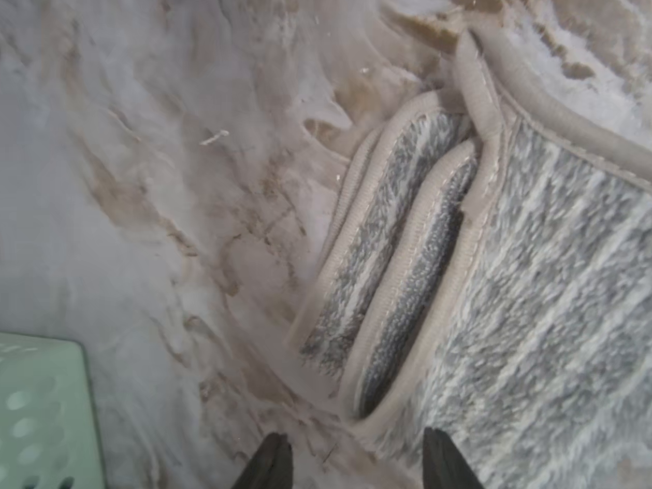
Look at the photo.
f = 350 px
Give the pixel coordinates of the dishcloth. (567,279)
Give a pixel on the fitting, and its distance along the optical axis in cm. Fitting not visible
